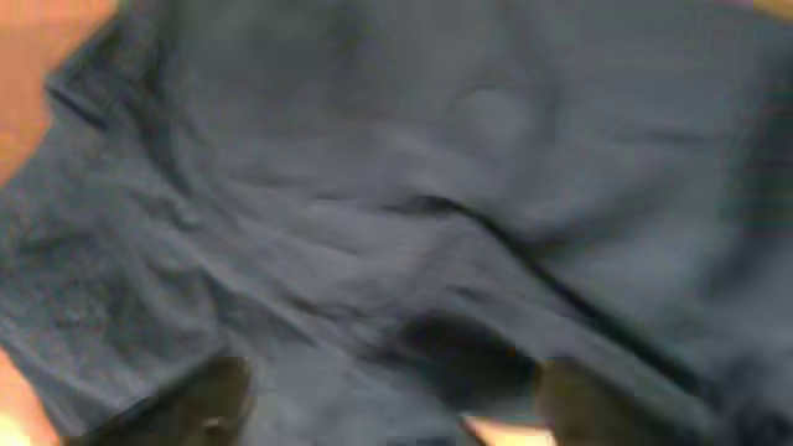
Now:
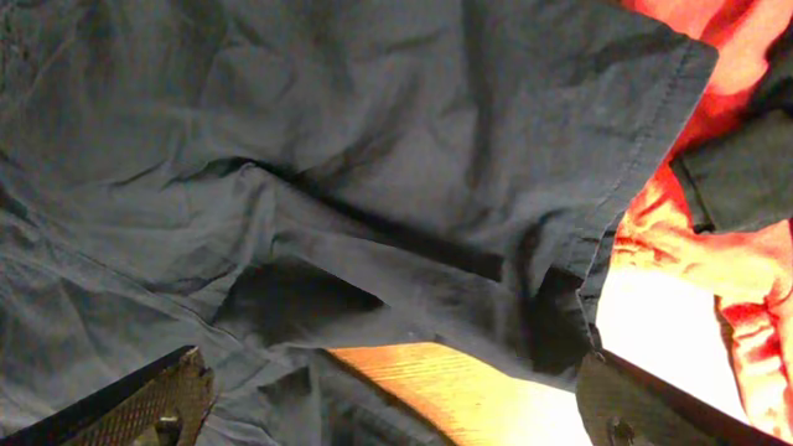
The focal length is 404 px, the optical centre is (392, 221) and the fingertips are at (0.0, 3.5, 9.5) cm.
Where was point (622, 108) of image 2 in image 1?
out of view
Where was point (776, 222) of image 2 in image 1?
out of view
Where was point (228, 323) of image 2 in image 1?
[378, 367]
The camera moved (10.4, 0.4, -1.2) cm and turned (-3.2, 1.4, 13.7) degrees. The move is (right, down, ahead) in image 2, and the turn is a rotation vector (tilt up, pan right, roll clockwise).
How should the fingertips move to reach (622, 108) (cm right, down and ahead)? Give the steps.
In image 1: out of view, so can't triangulate
Estimated depth ≈ 19.2 cm
Right of the camera ≈ 11.1 cm
Down from the camera ≈ -5.5 cm
Offset = (right, down, depth) - fingertips = (11.1, -5.5, 19.2) - (0.0, 3.5, 9.5) = (11.1, -9.0, 9.7) cm
Between the fingers? no
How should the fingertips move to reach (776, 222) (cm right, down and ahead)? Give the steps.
In image 1: out of view, so can't triangulate
Estimated depth ≈ 18.0 cm
Right of the camera ≈ 17.3 cm
Down from the camera ≈ 0.0 cm
Offset = (right, down, depth) - fingertips = (17.3, 0.0, 18.0) - (0.0, 3.5, 9.5) = (17.3, -3.5, 8.5) cm
Between the fingers? no
